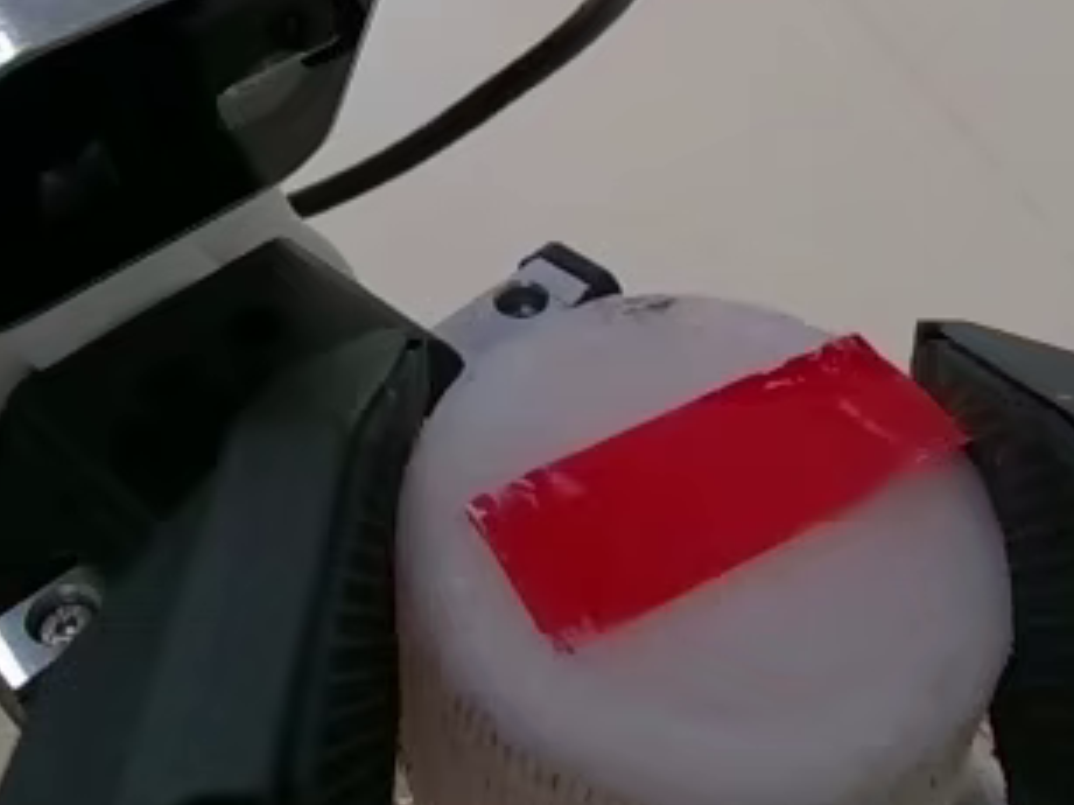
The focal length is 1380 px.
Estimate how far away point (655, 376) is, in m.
0.090
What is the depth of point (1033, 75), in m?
0.436
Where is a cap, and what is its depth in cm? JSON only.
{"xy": [697, 607], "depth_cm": 7.9}
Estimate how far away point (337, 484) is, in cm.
7.6
